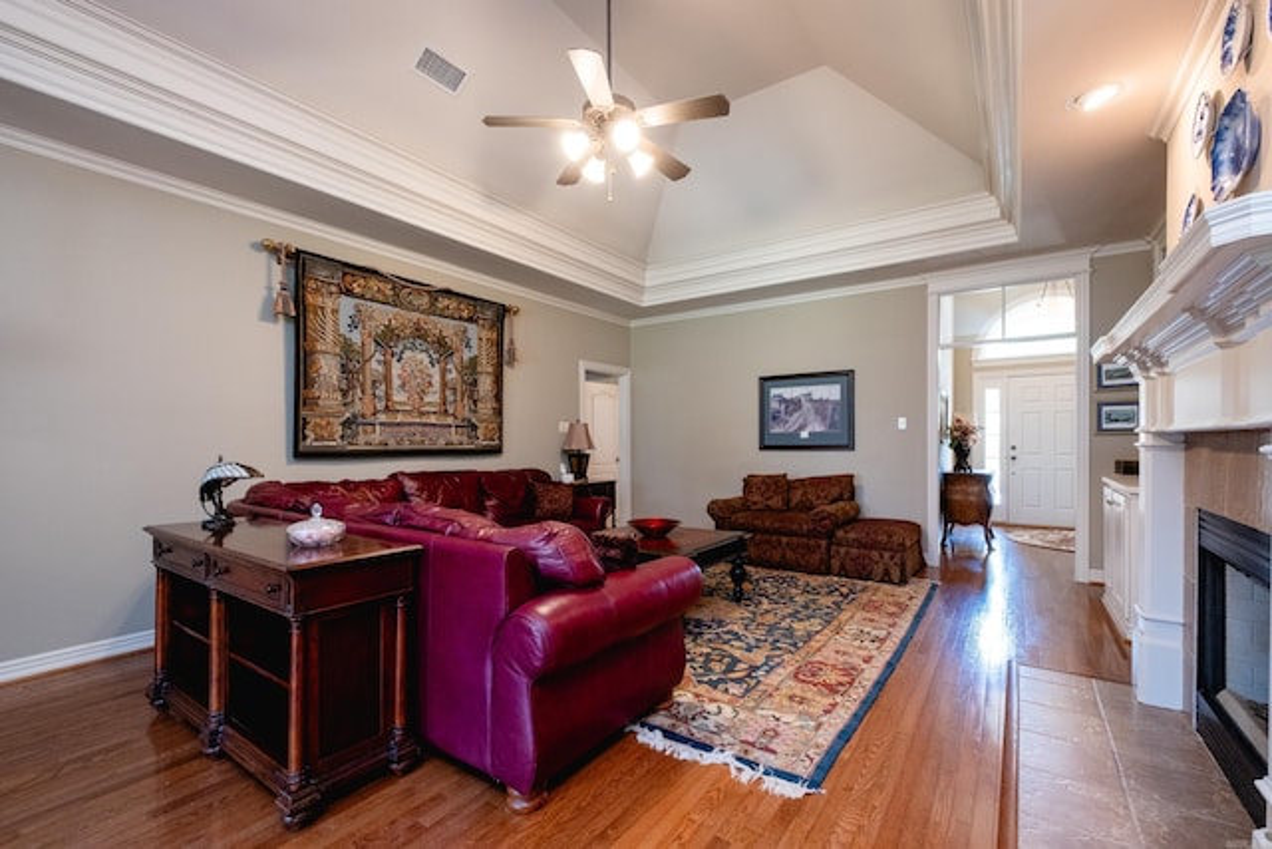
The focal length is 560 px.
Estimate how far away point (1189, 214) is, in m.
2.215
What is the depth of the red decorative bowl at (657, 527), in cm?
399.0
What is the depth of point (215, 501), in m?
2.509
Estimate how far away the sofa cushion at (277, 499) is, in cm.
294.1
